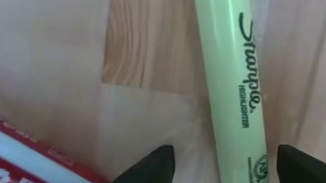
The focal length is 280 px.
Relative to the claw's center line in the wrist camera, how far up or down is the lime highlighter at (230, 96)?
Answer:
Just 29 mm up.
